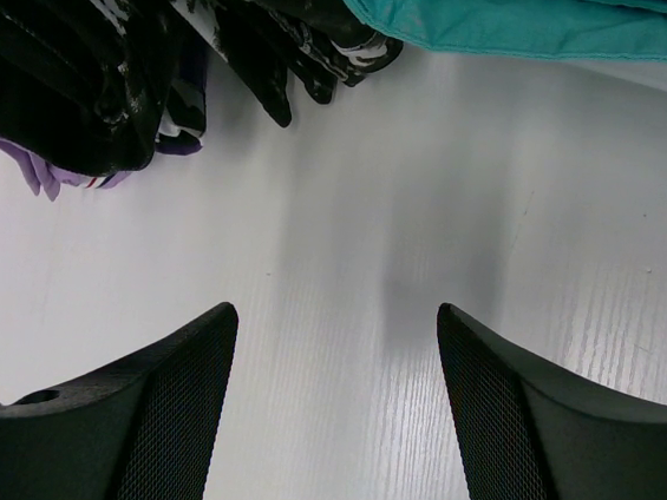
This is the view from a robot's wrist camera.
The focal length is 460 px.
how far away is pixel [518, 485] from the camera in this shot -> approximately 81mm
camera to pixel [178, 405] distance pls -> approximately 98mm
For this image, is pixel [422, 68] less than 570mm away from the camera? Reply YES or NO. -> YES
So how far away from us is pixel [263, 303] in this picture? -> approximately 291mm
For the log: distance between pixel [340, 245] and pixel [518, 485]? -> approximately 201mm
